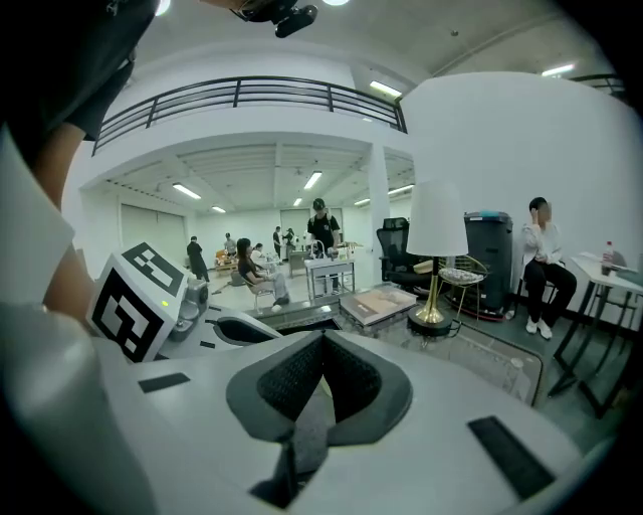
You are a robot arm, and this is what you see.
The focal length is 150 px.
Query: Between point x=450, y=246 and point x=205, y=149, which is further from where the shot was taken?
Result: The farther one is point x=205, y=149.
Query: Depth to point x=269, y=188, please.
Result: Its depth is about 4.32 m.
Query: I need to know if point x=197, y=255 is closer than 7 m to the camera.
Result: Yes
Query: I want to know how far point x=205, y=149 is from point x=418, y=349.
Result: Around 3.27 m.
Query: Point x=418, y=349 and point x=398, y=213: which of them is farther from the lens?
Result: Point x=398, y=213 is the more distant one.
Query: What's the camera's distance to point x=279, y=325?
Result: Its depth is about 0.45 m.
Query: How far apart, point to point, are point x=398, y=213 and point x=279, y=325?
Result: About 6.37 m, straight-line.
